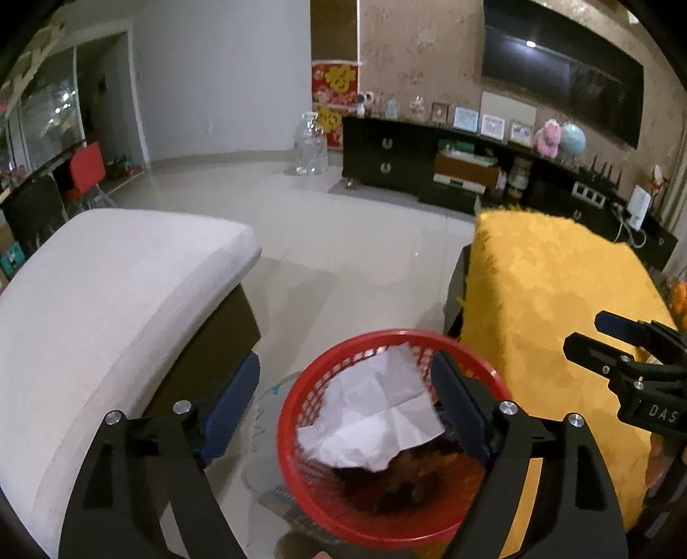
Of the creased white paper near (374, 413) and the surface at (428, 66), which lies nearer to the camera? the creased white paper near (374, 413)
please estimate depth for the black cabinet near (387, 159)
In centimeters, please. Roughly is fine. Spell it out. one hundred twenty-seven centimetres
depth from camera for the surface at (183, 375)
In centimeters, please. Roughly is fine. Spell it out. thirty-four centimetres
